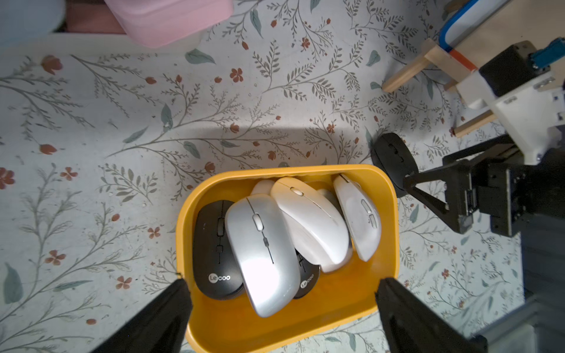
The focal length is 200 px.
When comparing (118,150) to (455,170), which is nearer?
(455,170)

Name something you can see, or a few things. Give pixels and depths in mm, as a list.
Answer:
- mice (263, 254): 177 mm

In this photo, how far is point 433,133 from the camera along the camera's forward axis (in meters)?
0.351

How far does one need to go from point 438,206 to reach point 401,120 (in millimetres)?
165

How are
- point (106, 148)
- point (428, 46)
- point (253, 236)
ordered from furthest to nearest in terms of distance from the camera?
point (428, 46) → point (106, 148) → point (253, 236)

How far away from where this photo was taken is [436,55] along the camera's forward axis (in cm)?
23.5

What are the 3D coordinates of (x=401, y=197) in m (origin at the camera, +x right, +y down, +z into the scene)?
(0.198, 0.033, 0.327)

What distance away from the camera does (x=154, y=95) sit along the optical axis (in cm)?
21.2

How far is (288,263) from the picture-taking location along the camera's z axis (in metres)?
0.188

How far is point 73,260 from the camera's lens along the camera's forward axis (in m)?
0.191

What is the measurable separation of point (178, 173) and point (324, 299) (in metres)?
0.229

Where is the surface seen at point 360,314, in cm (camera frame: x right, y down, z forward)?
(9.0, 14.9, 22.7)

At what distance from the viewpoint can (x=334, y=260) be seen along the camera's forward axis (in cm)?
20.3

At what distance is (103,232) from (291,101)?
251 mm

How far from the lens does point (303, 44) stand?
268mm

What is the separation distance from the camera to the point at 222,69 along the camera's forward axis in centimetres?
23.5

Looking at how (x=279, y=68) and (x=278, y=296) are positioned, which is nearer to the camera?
(x=278, y=296)

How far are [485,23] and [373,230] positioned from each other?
24.1 centimetres
